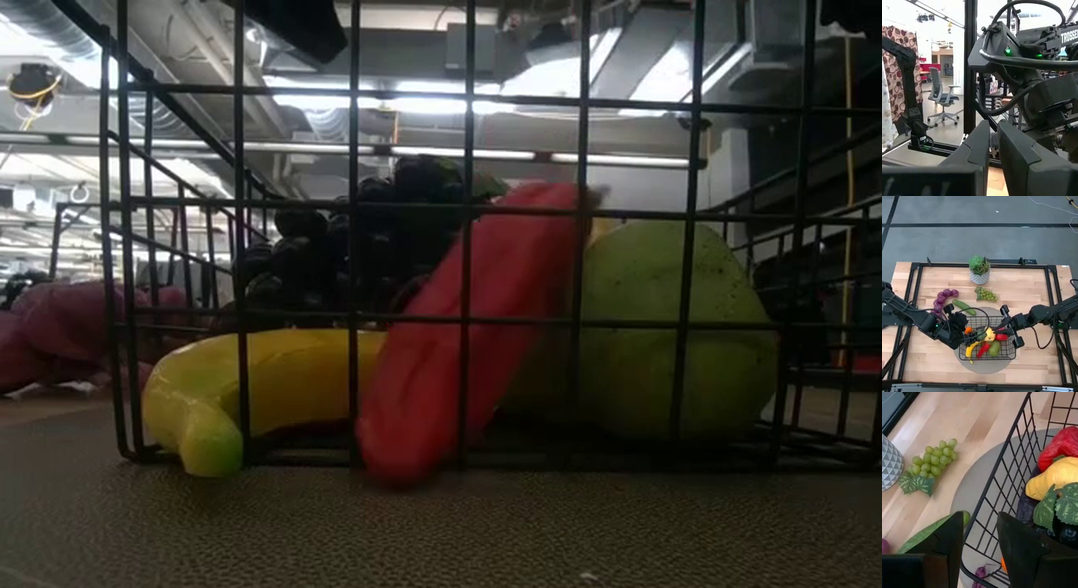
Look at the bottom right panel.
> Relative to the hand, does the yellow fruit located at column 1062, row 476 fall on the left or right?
right
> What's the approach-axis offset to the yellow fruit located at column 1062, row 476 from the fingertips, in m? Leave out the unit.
0.114
